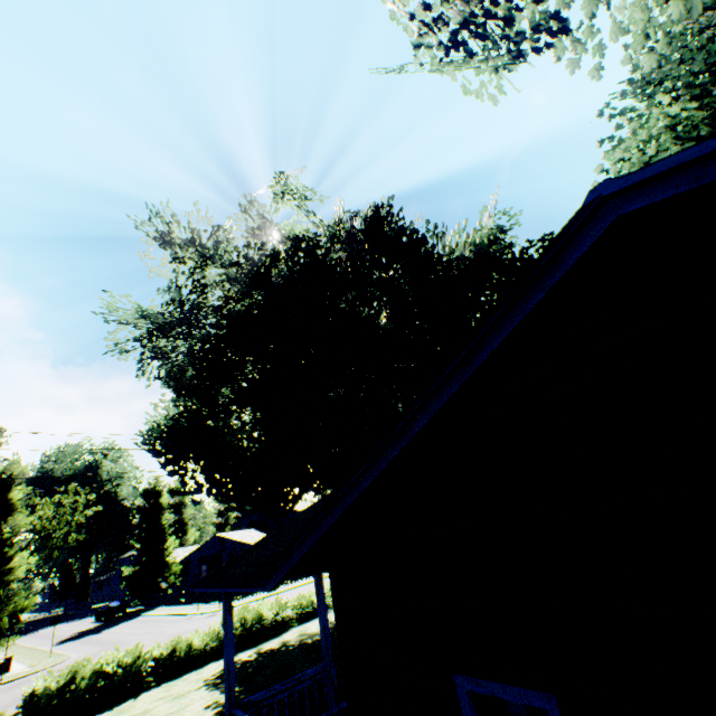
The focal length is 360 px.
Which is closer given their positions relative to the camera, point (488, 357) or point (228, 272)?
point (488, 357)

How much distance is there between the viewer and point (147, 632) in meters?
26.8

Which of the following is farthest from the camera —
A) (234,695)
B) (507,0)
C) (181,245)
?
(181,245)

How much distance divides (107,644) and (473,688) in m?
33.4

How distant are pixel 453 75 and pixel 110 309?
641 inches

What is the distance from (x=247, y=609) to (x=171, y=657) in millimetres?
3800

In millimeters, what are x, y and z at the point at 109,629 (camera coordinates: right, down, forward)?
(-22902, 24960, 32938)

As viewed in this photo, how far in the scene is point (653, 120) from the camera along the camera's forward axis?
10164 millimetres

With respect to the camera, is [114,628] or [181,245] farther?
[114,628]

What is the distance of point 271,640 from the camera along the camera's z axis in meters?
17.3

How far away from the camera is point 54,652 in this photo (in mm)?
26047

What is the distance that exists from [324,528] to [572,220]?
426 centimetres

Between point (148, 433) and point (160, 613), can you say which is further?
point (160, 613)

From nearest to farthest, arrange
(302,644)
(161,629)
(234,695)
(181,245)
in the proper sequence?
(234,695) → (302,644) → (181,245) → (161,629)

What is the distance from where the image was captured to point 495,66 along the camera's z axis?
8180mm

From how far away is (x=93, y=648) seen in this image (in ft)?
82.6

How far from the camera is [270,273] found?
1873 centimetres

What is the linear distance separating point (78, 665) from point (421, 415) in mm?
18538

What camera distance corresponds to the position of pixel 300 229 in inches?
837

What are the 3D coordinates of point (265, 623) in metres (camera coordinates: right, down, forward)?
(-4.75, 13.67, 18.42)

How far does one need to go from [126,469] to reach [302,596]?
69999mm

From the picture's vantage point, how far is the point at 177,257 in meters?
18.8

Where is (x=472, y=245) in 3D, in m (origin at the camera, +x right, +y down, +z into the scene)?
(6.57, -6.44, 20.50)
